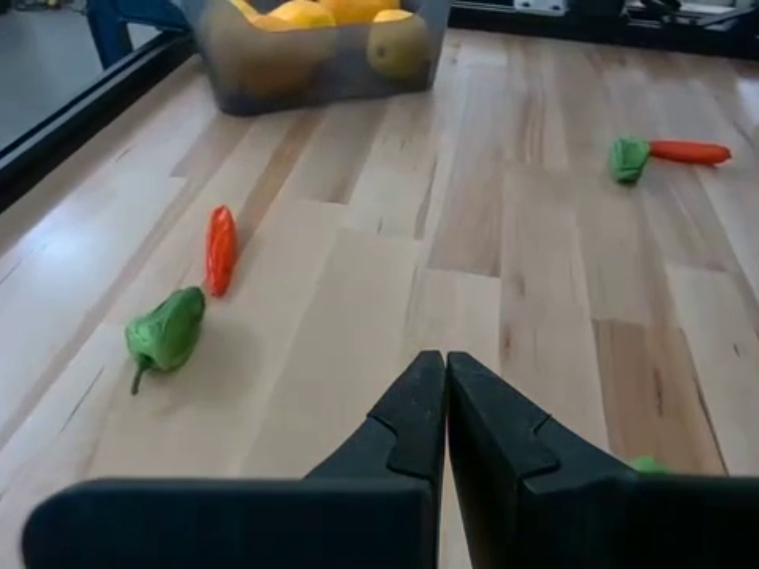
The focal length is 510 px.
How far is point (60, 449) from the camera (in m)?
0.186
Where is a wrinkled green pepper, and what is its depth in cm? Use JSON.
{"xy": [162, 332], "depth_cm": 20.2}
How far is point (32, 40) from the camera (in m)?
2.677
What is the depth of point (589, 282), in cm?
26.4
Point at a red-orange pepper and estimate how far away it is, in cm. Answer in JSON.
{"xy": [220, 242], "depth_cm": 25.9}
